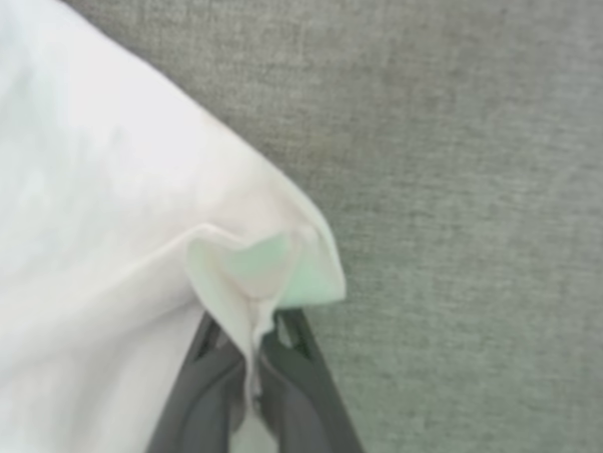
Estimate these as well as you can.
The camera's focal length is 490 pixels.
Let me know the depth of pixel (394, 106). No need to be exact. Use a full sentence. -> The distance between the lens and pixel (394, 106) is 12 centimetres.
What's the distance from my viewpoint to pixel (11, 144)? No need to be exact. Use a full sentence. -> The image puts pixel (11, 144) at a depth of 9 centimetres.
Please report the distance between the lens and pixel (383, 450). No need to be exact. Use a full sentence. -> Looking through the camera, pixel (383, 450) is about 12 centimetres away.
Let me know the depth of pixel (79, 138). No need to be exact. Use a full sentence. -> The distance between the camera and pixel (79, 138) comes out to 9 centimetres.
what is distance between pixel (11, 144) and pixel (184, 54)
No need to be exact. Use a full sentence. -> As the crow flies, pixel (11, 144) to pixel (184, 54) is 4 centimetres.
